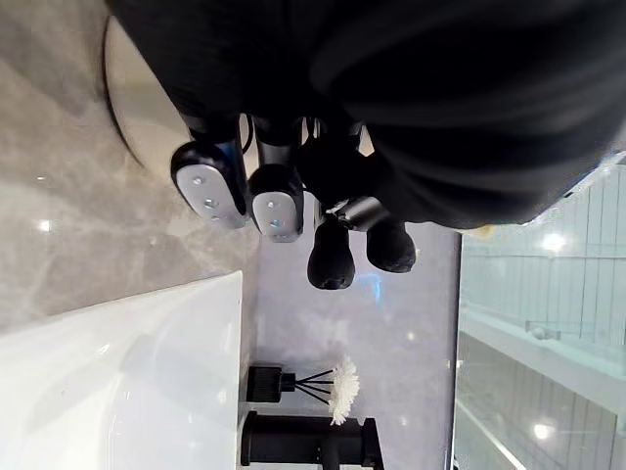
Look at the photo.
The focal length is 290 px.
Identify the one closer to the camera: the spot at (212, 77) or the white flower at (343, 390). Tell me briefly.
Going with the spot at (212, 77).
What's the distance from my viewpoint to the spot at (167, 401)? Use centimeters. Tell me briefly.
Estimated at 22.4 cm.
distance camera the spot at (604, 76)
Use centimeters. Tell me briefly.
I'd say 4.2 cm.
Tell me the distance between the camera and the spot at (272, 143). Use centimeters. Tell me briefly.
The camera is 9.6 cm from the spot at (272, 143).
Where along the depth axis is the spot at (226, 210), counting from the camera? Use centimeters. Tell me briefly.
Close to 10.9 cm.
How distant is the spot at (34, 378) from the spot at (78, 17)? Use centimeters. Tell me briefly.
About 13.3 cm apart.
I want to know how far the spot at (78, 17) is from the camera. Use centimeters. Tell me briefly.
The camera is 10.2 cm from the spot at (78, 17).
